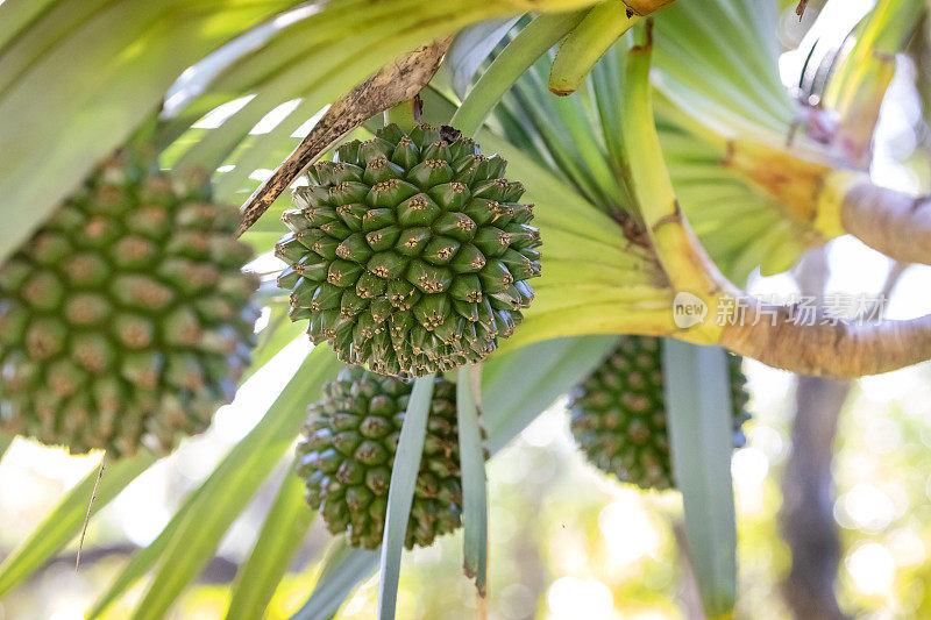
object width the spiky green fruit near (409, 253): 16.0 centimetres
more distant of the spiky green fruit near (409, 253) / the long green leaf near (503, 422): the long green leaf
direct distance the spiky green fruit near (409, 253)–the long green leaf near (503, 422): 26.4 centimetres
